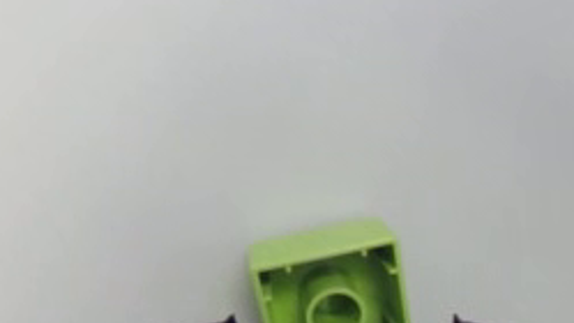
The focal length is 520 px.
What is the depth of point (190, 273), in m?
0.126
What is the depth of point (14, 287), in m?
0.119
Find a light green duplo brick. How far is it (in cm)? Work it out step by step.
Position in the image: (326, 271)
Edge pixels: (262, 320), (402, 289)
Apparent size = √((402 − 262)² + (320 − 289)²) = 143 px
Real size ≈ 3.1 cm
Depth = focal length × real size ÷ apparent size = 520 × 3.1 ÷ 143 = 11.3 cm
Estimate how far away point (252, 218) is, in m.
0.126
